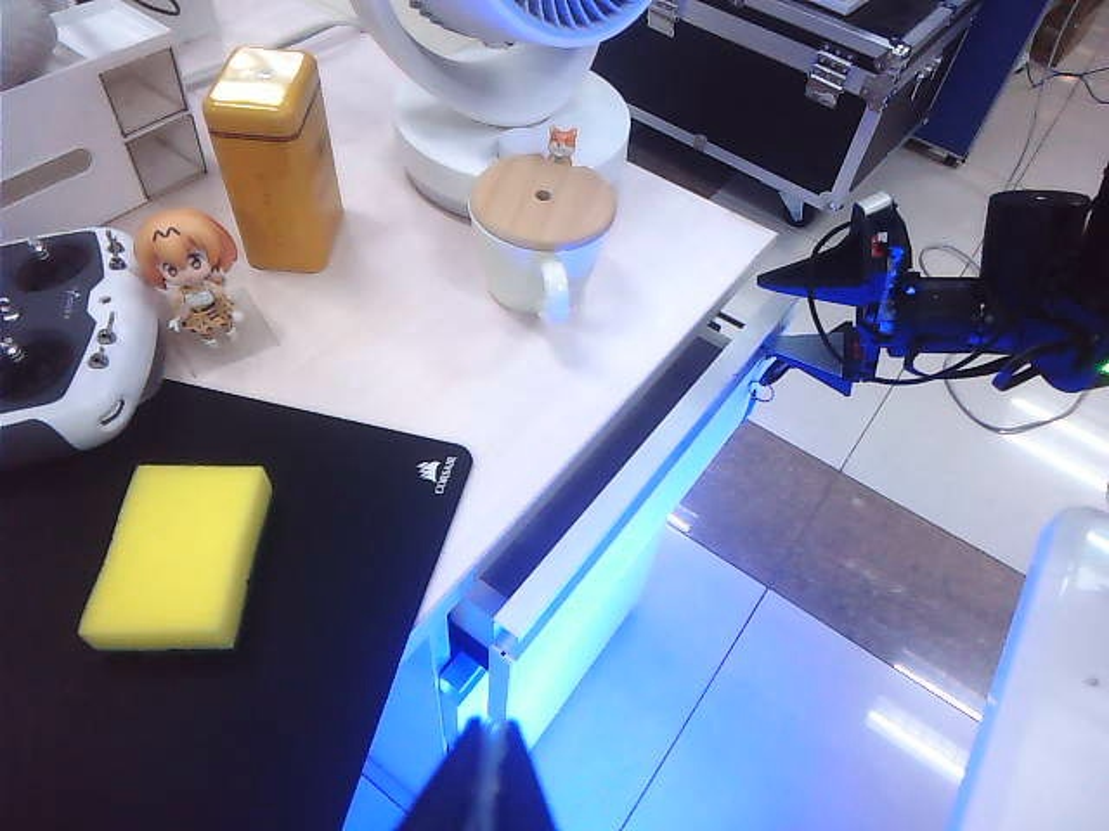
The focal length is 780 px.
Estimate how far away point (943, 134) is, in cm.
210.3
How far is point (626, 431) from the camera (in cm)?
56.0
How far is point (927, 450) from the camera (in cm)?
151.9
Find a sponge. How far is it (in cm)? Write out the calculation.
Location: (179, 554)
Edge pixels: (154, 649), (199, 466)
Apparent span = sqrt((199 - 154)^2 + (649 - 466)^2) = 188 px
True span: about 10.1 cm
Depth = focal length * true span / apparent span = 780 * 10.1 / 188 = 41.9 cm
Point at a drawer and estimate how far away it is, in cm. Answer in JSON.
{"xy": [598, 554], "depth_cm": 49.9}
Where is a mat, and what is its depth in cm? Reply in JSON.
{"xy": [262, 695], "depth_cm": 40.3}
